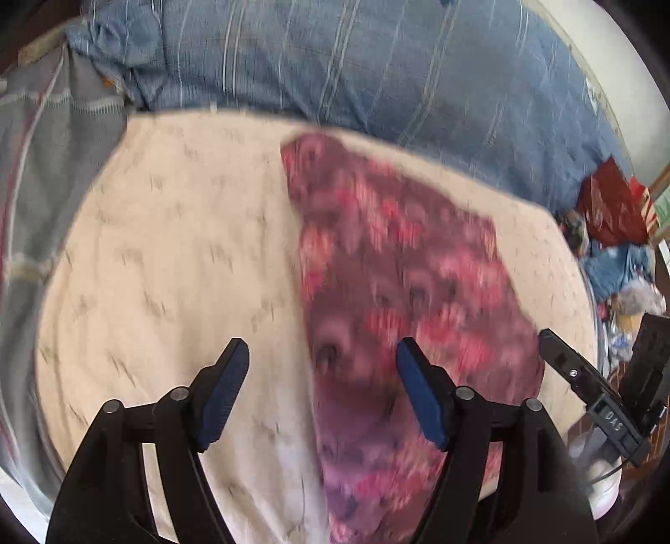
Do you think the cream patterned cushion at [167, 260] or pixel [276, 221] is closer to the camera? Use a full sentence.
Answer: Depth-wise, of the cream patterned cushion at [167, 260] and pixel [276, 221], the nearer is the cream patterned cushion at [167, 260].
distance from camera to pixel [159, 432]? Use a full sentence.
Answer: Pixel [159, 432] appears at a camera distance of 5.0 cm.
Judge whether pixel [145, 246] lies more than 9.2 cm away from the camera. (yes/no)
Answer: yes
